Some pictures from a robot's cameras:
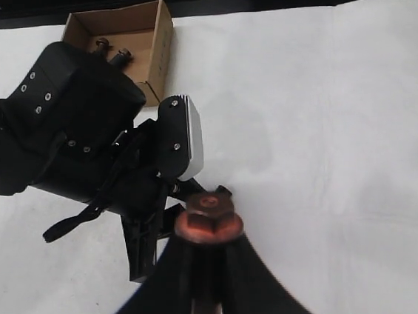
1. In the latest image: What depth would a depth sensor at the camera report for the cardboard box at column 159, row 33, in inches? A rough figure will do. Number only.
19
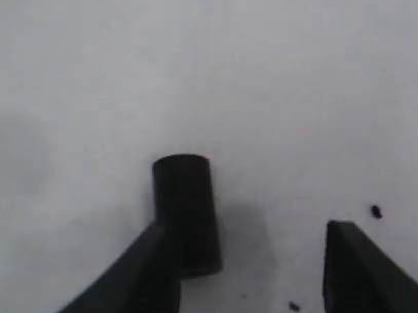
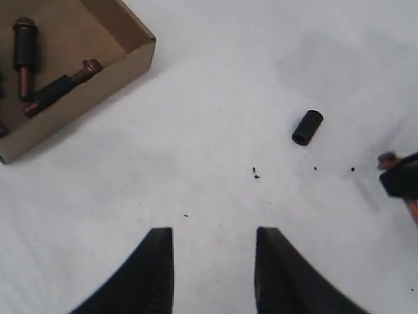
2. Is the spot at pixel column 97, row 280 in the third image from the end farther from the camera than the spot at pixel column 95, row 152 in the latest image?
yes
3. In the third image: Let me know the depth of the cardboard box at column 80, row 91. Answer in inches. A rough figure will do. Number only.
12
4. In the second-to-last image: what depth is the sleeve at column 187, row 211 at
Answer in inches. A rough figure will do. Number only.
6
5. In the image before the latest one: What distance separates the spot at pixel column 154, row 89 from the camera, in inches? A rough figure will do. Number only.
7
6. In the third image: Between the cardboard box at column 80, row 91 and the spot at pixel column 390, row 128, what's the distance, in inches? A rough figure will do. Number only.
12
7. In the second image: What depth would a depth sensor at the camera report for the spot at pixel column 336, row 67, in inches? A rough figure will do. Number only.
7
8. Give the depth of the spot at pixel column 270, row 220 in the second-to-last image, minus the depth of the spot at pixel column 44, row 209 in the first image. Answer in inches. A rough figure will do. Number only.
-12
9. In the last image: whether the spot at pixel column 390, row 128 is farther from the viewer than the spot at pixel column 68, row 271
yes
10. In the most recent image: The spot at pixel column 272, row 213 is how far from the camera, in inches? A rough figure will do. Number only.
14
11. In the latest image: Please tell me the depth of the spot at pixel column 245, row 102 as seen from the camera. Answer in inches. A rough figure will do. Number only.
15
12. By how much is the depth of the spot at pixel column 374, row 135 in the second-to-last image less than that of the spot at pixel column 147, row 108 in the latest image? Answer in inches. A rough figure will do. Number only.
8
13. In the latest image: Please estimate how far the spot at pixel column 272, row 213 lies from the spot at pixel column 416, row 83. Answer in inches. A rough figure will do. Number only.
9
